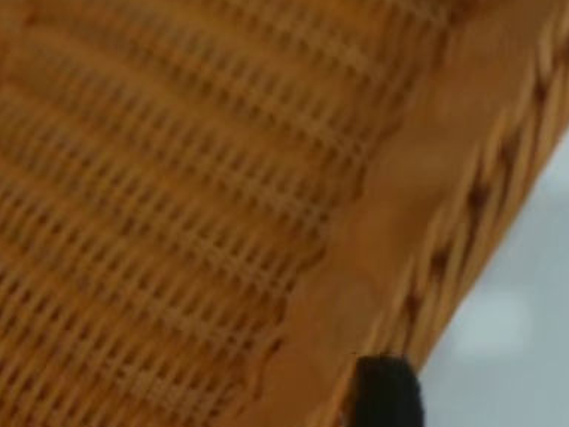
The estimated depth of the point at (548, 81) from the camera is 203 mm.
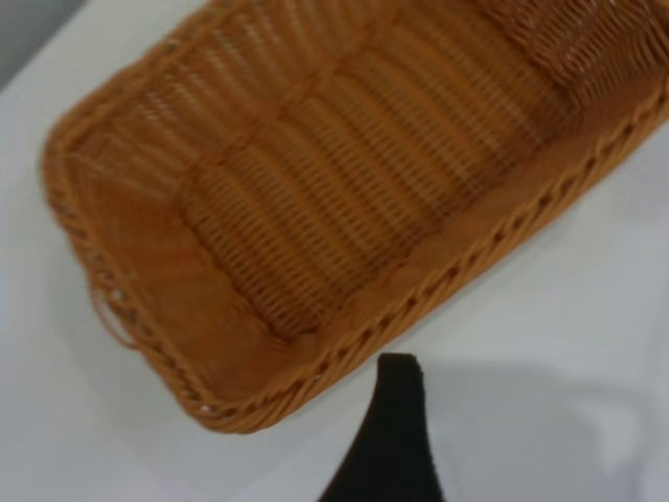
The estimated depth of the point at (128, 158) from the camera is 391 mm.
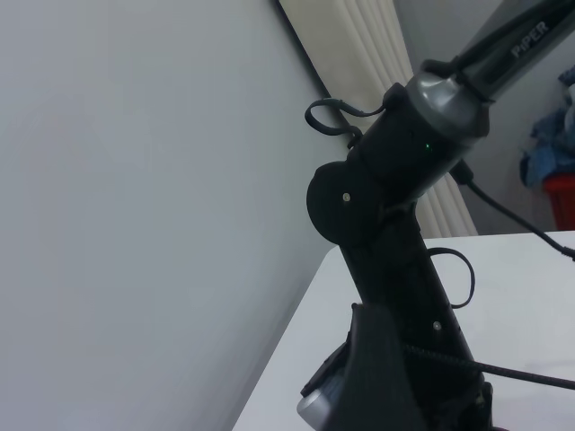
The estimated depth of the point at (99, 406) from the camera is 620 mm.
